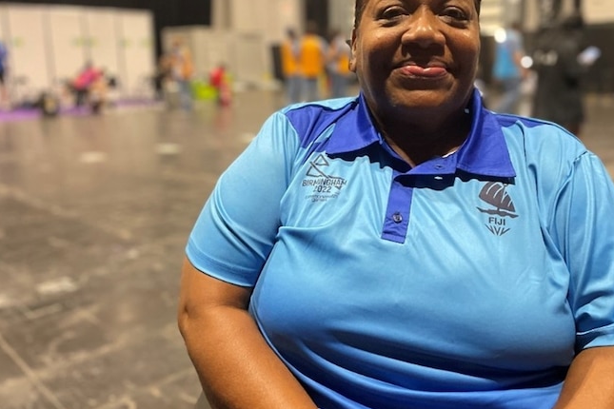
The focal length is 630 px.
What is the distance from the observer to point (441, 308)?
97 centimetres

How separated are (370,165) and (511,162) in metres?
0.24

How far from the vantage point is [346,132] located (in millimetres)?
1149

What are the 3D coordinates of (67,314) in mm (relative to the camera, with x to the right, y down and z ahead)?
(-1074, 492, 2914)

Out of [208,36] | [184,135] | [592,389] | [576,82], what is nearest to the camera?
[592,389]

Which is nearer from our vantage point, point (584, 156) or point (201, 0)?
point (584, 156)

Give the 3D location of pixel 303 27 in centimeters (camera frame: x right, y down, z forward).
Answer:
(-13, -604, 2118)

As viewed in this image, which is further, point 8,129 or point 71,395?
point 8,129

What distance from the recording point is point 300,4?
21063 mm

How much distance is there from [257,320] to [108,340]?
69.0 inches

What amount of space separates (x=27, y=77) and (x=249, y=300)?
16.0m

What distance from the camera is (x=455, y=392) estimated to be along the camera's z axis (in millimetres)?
1007

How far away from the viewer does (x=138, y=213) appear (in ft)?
15.3

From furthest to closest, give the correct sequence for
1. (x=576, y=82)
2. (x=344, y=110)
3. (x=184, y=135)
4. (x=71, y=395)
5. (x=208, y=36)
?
(x=208, y=36) → (x=184, y=135) → (x=576, y=82) → (x=71, y=395) → (x=344, y=110)

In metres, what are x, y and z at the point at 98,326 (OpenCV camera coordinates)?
(-0.89, 0.52, 2.78)

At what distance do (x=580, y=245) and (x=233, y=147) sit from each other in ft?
22.6

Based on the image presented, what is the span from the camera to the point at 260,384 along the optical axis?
3.31 feet

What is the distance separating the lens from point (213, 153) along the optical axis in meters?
7.32

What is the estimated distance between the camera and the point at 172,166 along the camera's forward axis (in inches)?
259

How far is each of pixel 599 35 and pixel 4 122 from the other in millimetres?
12834

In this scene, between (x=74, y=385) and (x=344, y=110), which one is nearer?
(x=344, y=110)

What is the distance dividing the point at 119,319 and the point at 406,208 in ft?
6.96

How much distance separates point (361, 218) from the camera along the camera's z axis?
1037mm
